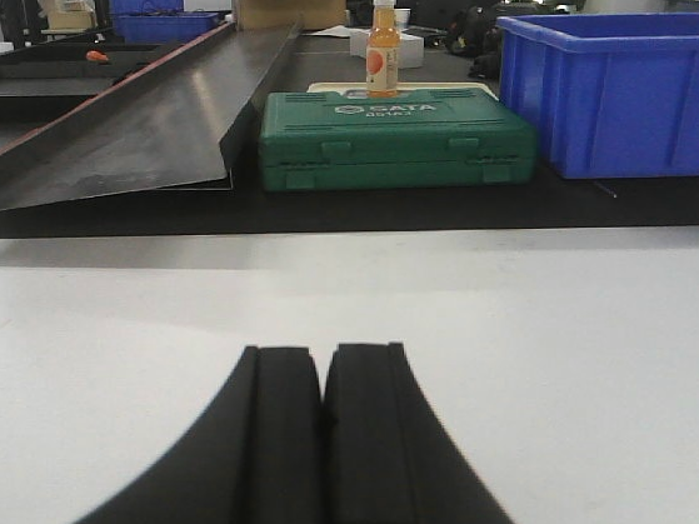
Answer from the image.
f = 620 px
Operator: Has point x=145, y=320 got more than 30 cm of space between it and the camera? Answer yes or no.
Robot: yes
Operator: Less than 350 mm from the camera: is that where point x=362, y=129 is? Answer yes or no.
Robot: no
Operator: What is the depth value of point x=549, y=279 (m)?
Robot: approximately 0.64 m
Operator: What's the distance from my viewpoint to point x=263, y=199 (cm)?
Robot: approximately 75 cm
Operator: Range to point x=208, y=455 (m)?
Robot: approximately 0.08 m
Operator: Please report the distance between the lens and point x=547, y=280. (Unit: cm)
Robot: approximately 64 cm
